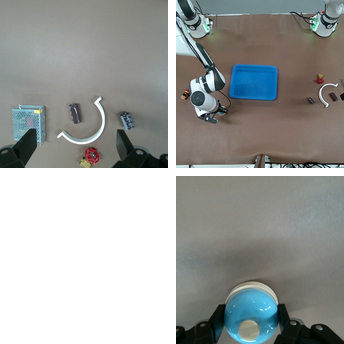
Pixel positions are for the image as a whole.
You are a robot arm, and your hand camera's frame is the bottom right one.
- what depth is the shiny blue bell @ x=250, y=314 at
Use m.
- ~0.124 metres.
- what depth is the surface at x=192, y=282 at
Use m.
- ~0.167 metres.
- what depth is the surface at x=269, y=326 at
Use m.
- ~0.128 metres.
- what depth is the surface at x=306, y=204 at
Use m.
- ~0.149 metres.
